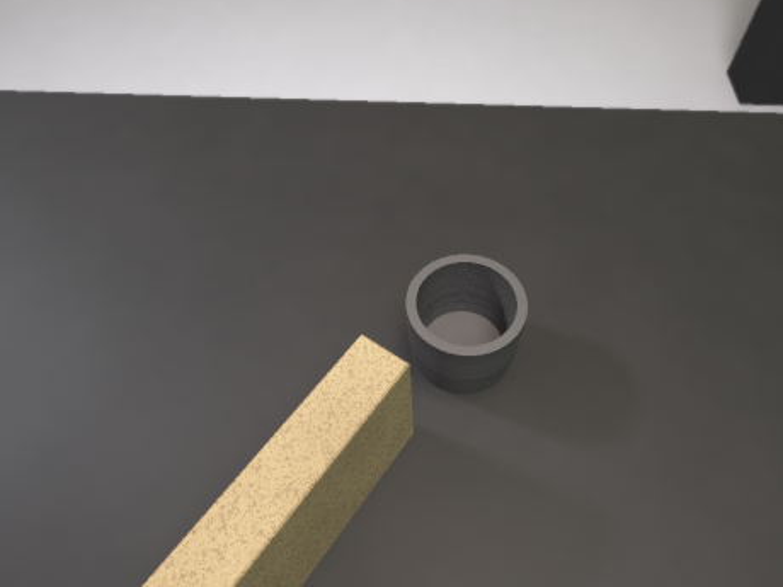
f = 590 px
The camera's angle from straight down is 35°.
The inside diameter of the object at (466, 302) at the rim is 4.4 cm.
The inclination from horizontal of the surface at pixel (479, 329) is 0°.
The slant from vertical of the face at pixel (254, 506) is 90°.
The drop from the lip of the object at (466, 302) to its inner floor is 3.9 cm.
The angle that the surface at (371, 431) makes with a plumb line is 0°.
